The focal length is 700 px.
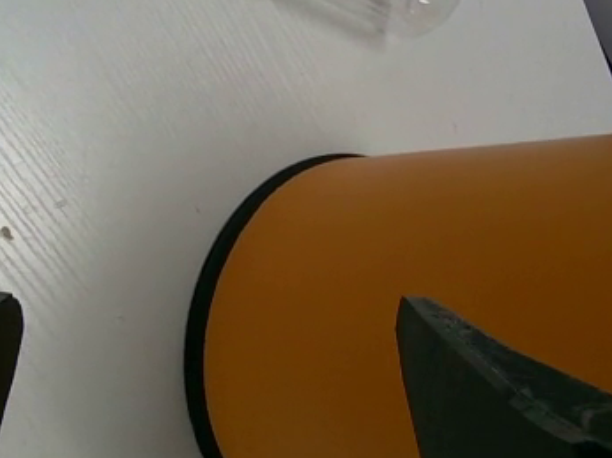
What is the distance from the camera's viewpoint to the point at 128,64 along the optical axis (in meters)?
0.340

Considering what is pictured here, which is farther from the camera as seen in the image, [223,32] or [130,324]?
[223,32]

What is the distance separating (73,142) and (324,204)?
0.404 ft

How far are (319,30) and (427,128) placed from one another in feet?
0.351

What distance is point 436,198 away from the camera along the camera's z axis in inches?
11.01

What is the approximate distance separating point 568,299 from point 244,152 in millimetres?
213

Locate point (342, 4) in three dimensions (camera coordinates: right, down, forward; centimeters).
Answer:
(2.1, -13.3, 41.7)

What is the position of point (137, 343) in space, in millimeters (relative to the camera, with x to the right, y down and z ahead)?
(-85, 58, 344)

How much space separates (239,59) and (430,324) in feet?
0.920

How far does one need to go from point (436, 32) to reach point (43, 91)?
279 millimetres

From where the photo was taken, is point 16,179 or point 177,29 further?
point 177,29

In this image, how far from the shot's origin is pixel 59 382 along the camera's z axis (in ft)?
1.043

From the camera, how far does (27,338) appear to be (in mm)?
308

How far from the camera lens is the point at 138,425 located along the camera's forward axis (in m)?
0.345

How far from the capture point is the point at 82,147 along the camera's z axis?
326 millimetres

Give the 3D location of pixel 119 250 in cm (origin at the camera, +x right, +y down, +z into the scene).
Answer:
(-9.3, 1.1, 33.7)

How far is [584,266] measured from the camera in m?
0.216

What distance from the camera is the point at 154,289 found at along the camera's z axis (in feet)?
1.147

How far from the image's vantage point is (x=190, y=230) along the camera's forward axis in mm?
363

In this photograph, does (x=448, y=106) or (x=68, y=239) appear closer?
(x=68, y=239)

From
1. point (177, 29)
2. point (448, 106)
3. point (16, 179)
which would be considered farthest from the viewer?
point (448, 106)

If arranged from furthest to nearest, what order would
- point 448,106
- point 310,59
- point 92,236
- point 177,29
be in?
point 448,106 → point 310,59 → point 177,29 → point 92,236

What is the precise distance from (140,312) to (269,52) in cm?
16.4
